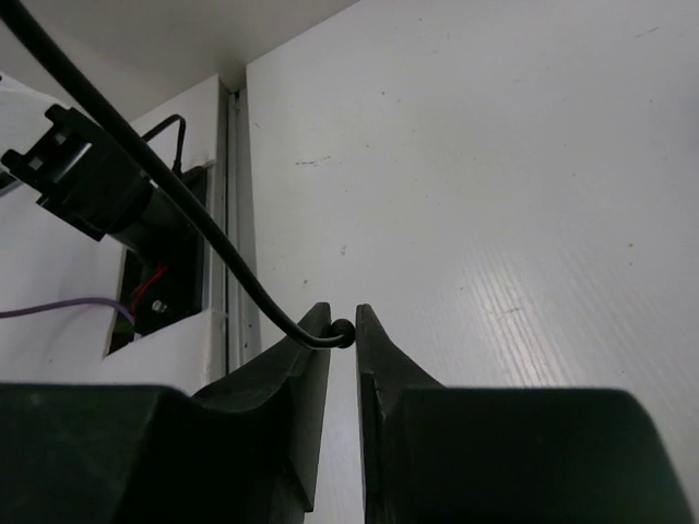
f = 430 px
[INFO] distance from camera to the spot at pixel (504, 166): 32.9cm
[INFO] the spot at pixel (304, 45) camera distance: 56.0cm
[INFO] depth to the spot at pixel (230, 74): 60.6cm
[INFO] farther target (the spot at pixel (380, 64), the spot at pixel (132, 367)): The spot at pixel (380, 64)
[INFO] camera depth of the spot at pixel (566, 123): 32.6cm
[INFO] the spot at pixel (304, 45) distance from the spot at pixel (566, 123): 37.3cm
